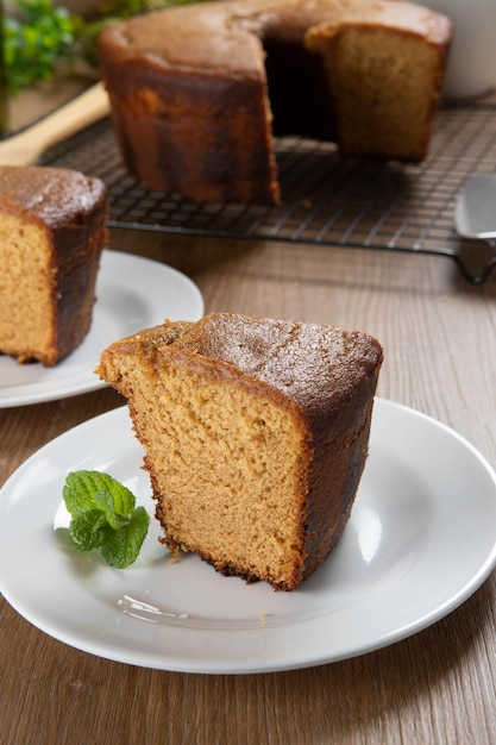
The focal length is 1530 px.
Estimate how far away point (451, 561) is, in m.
0.517
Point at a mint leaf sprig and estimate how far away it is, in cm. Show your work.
Location: (105, 517)
Opposite edges: (73, 473), (135, 561)
Apparent size = √((135 − 73)² + (561 − 473)²) = 108 px
True size ≈ 3.8 cm
Distance from the camera = focal length × true size / apparent size = 1530 × 3.8 / 108 = 53.8 cm
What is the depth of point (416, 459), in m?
0.575
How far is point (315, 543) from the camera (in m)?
0.529
